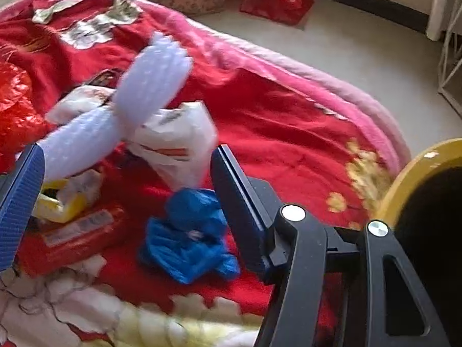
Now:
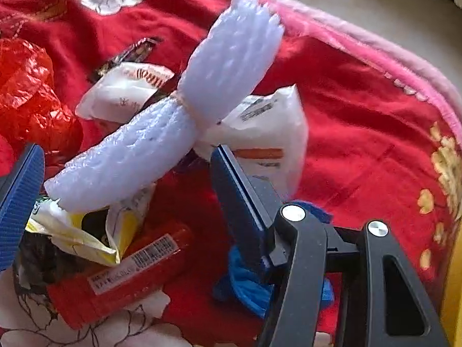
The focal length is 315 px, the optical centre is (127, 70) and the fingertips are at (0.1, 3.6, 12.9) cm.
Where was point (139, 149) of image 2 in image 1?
[78, 135]
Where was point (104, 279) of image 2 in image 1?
[54, 236]
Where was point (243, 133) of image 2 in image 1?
[162, 135]
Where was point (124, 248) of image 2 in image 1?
[72, 215]
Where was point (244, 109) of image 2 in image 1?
[161, 117]
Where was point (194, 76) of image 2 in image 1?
[123, 91]
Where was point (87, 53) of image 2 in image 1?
[61, 80]
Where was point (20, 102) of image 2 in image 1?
[5, 107]
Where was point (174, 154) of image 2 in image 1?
[104, 146]
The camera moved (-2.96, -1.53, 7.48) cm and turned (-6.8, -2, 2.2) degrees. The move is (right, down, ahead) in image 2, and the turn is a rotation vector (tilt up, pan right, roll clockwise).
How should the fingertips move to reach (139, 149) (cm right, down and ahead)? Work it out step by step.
Same point in image 1: (78, 135)
Lens distortion: small
Corrected for the turn = (78, 135) rotated by (6.8, 2, -2.2) degrees = (92, 98)
Shift in y = 98 − 149 = -51 px
Pixels from centre = 98 − 70 = 28 px
Depth = (focal length × move down − pixels from centre × move ahead) / shift = (315 × (-1.53) − 28 × 7.48) / (-51) = (-481.95 − 209.44) / (-51) = -691.39 / (-51) = 13.6 cm
Right of the camera = (x − centre x) × depth / focal length = (139 − 127) × 13.6 / 315 = 0.5 cm
Down from the camera = (y − centre y) × depth / focal length = (149 − 70) × 13.6 / 315 = 3.4 cm
Offset = (right, down, depth) − fingertips = (0.5, 3.4, 13.6) − (0.1, 3.6, 12.9) = (0.4, -0.2, 0.7) cm
If I closed now, would that point be between the fingertips? maybe
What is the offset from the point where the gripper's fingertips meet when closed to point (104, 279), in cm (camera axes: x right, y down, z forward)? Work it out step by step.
Same point in image 1: (54, 236)
Lens distortion: too large to triangulate
Depth ≈ 14.4 cm
Right of the camera ≈ -1.3 cm
Down from the camera ≈ 11.4 cm
Offset = (right, down, depth) − fingertips = (-1.3, 11.4, 14.4) − (0.1, 3.6, 12.9) = (-1.4, 7.8, 1.5) cm
If I closed now, would that point be between the fingertips? no
